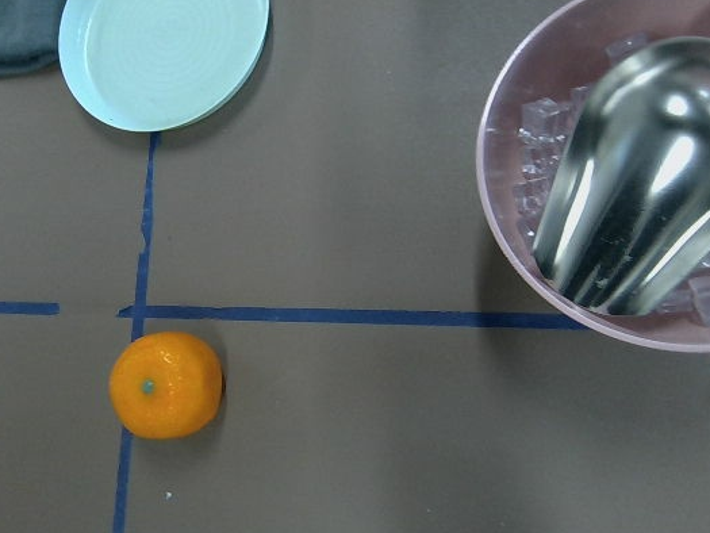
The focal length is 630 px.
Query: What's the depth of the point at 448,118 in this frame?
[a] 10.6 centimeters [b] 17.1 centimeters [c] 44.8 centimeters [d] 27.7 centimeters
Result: c
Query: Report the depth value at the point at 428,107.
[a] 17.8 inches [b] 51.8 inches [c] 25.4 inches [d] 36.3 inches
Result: a
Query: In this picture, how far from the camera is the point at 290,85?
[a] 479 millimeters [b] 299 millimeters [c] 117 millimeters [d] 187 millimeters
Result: a
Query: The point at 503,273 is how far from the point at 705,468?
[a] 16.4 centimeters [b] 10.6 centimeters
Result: a
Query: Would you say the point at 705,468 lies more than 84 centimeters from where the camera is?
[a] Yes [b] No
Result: b
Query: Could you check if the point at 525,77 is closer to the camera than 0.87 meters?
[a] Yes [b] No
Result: a
